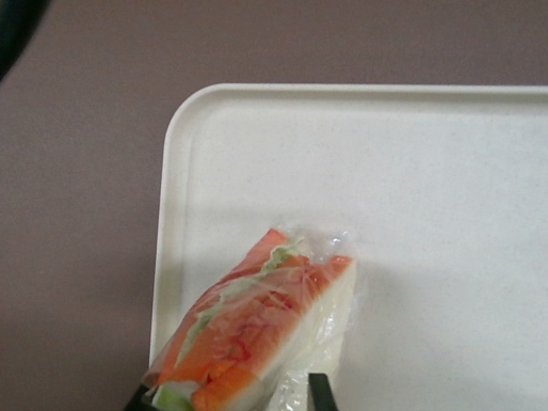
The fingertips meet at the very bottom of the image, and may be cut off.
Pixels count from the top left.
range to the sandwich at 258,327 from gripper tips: 0.029 meters
